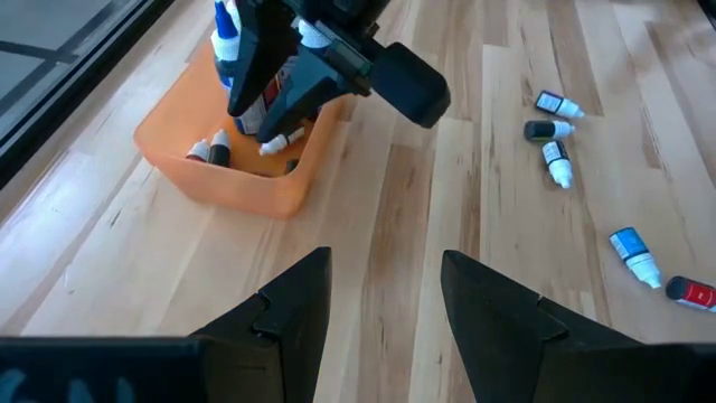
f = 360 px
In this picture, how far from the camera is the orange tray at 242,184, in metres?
around 0.26 metres

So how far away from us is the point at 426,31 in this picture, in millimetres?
around 463 millimetres

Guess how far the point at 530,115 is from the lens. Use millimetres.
around 386 millimetres

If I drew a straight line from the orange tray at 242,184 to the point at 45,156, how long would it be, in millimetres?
around 213 millimetres

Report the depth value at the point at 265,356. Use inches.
around 2 inches

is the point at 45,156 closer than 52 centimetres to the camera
yep

